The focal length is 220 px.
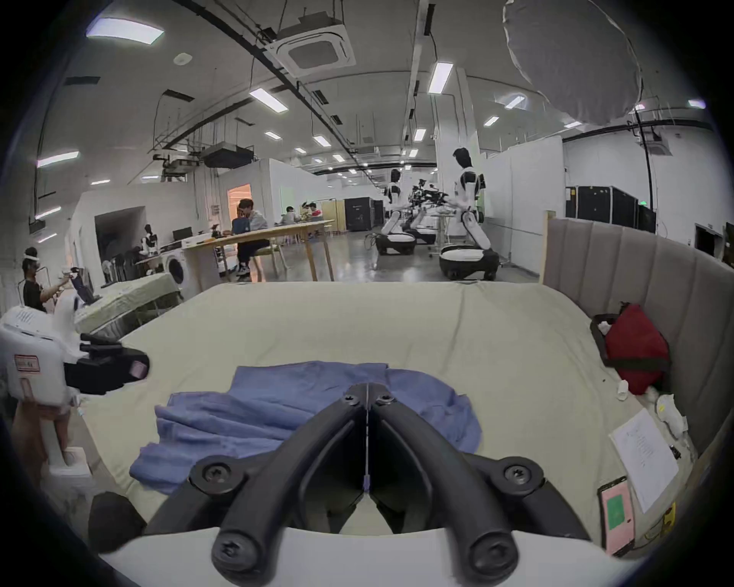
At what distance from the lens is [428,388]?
37.6cm

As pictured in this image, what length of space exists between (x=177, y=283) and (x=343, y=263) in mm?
2607

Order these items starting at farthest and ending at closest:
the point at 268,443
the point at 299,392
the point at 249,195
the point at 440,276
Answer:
the point at 249,195 > the point at 440,276 > the point at 299,392 > the point at 268,443

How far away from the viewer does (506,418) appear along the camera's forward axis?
292 millimetres

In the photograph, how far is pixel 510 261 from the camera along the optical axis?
2.770 meters

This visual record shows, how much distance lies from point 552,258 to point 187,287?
136.12 inches

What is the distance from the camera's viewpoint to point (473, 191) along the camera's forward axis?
194.7 cm

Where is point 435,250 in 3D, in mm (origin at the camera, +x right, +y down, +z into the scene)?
(1323, -837, 4000)

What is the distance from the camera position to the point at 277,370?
1.536 ft

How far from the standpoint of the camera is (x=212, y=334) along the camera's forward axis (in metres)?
0.638

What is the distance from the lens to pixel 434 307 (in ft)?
2.453

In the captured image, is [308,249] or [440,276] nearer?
[308,249]

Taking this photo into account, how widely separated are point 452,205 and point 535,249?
1305mm

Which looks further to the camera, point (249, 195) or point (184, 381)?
point (249, 195)

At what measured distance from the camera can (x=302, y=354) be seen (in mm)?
534

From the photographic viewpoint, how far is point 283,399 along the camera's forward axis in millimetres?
380

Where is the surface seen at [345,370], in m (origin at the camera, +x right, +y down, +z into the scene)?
(-0.048, 0.169, 0.457)

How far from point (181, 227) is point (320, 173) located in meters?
5.480

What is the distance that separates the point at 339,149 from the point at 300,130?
1.735 m

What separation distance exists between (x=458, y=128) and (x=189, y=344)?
6578 mm

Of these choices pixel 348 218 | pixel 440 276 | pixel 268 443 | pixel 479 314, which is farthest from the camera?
pixel 348 218

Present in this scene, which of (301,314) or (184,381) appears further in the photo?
(301,314)

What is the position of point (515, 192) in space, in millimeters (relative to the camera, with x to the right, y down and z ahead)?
(2070, -1415, 2349)
